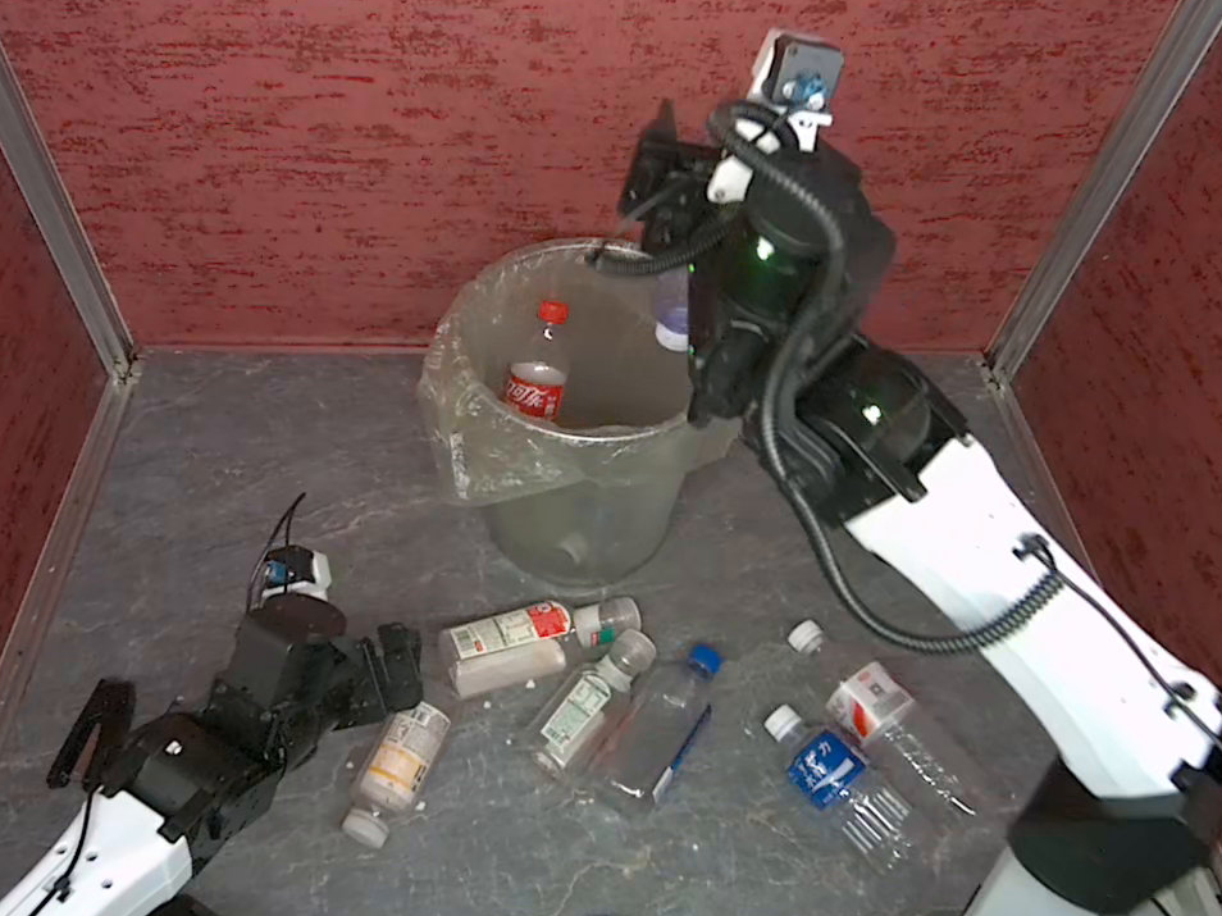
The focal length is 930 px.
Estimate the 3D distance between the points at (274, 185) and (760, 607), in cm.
72.7
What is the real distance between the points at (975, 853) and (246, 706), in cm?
67.2
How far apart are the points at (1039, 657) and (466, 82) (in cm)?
76.4
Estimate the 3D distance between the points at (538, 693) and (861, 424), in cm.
57.5
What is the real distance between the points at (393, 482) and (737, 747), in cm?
48.4
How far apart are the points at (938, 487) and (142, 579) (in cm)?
85.4
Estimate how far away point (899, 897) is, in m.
0.817
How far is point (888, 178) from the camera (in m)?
1.055
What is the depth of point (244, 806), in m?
0.566
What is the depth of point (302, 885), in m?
0.824
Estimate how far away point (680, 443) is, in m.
0.895
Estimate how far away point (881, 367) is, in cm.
46.8
